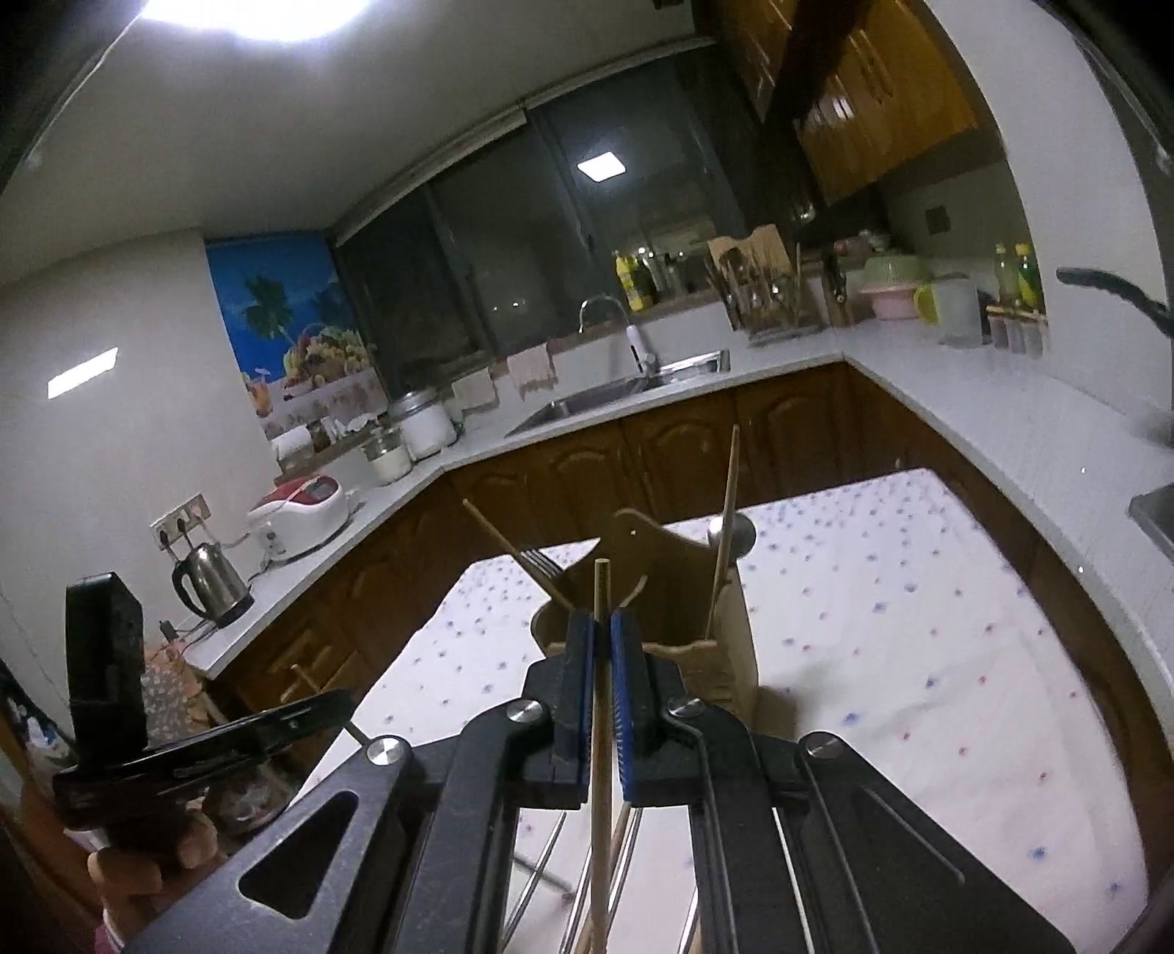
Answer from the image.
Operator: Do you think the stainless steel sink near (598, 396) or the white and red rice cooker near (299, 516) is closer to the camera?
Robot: The white and red rice cooker.
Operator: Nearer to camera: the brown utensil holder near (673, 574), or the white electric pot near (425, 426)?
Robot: The brown utensil holder.
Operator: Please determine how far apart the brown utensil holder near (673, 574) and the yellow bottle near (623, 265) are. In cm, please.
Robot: 161.4 cm.
